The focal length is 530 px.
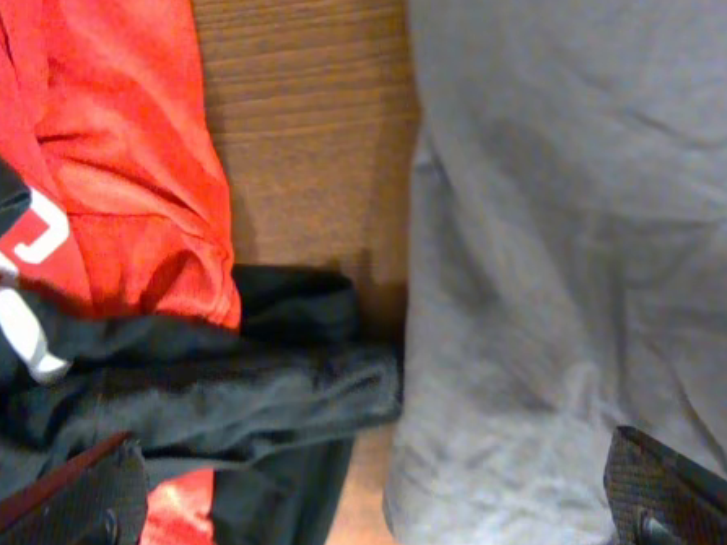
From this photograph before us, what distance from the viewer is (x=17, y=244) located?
0.744ft

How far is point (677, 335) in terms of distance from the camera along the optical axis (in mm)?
241

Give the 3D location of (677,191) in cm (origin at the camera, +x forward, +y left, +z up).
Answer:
(23.7, -14.4, 3.7)

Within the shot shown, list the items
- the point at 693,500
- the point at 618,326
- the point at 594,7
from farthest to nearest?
the point at 618,326 > the point at 594,7 > the point at 693,500

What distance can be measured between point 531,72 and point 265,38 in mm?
115

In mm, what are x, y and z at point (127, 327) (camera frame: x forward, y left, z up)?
(236, 104, -24)

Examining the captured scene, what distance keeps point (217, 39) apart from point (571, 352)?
0.208 meters

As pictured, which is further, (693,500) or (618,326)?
(618,326)

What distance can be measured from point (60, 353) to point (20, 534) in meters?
0.183

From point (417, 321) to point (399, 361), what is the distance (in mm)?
23

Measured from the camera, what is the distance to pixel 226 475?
0.904ft

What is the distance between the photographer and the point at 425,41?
0.725ft

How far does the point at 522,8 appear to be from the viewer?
21.8 cm

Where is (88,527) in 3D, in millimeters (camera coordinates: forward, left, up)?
(79, 41, -38)

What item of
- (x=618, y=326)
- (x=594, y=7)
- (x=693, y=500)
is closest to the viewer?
(x=693, y=500)

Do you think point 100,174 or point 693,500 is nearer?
point 693,500

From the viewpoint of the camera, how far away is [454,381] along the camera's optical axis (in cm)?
23.5

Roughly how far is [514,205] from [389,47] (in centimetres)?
8.7

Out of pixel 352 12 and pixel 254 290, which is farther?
pixel 254 290

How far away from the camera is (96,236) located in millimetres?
237

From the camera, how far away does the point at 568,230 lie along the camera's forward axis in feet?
0.784

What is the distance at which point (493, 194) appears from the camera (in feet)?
0.759

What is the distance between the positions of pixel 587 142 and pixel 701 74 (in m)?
0.055
